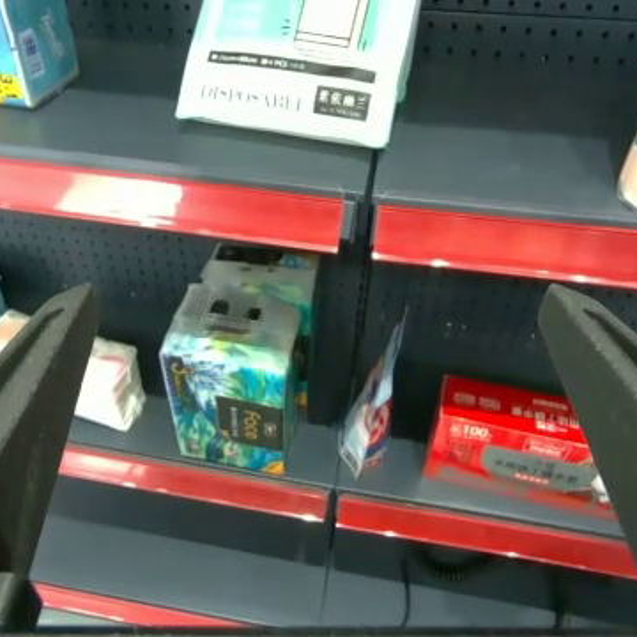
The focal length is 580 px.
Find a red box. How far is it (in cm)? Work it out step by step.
Pixel: (510, 439)
Edges: (516, 484), (534, 394)
Span in pixels = √((534 - 516)² + (484 - 394)²) = 92 px
Physical span ≈ 11.0 cm
Distance from the camera = focal length · physical span / span in pixels = 580 · 11.0 / 92 = 69.3 cm
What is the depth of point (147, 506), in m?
1.06
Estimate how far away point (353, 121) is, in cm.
45.4
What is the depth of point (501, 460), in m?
0.66
